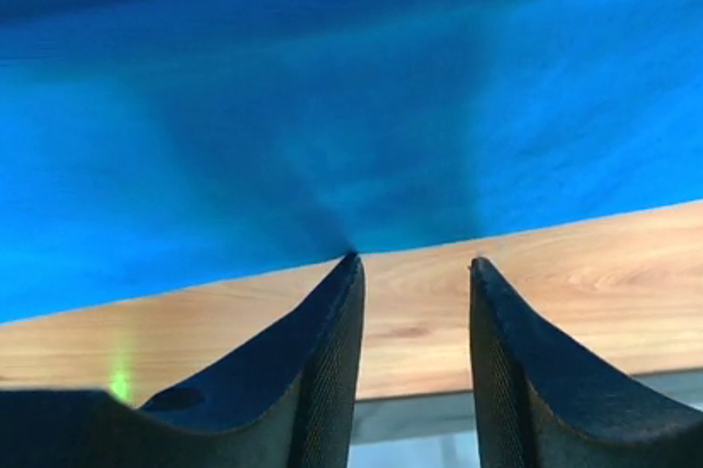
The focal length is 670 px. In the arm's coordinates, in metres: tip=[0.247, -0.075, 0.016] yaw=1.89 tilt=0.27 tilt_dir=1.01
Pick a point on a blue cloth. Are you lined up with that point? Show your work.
Blue cloth: pixel (206, 22)
Where the gripper would land: (408, 236)
Gap right in the picture ≈ -0.025 m
Gap up in the picture ≈ 0.077 m
Picture right, in the arm's axes = (cos(yaw), sin(yaw)) = (cos(1.89), sin(1.89)) = (-0.314, 0.949)
Picture up, in the arm's axes = (-sin(yaw), cos(yaw)) = (-0.949, -0.314)
Move = gap right × picture right + gap up × picture up = -0.025 × (-0.314, 0.949) + 0.077 × (-0.949, -0.314) = (-0.065, -0.048) m
Target = tip + move = (0.247, -0.075) + (-0.065, -0.048) = (0.182, -0.123) m
Distance to move = √((-0.065)² + (-0.048)²) = 0.081 m
Lined up (within 0.02 m)? 0.081 ≥ 0.02, so no
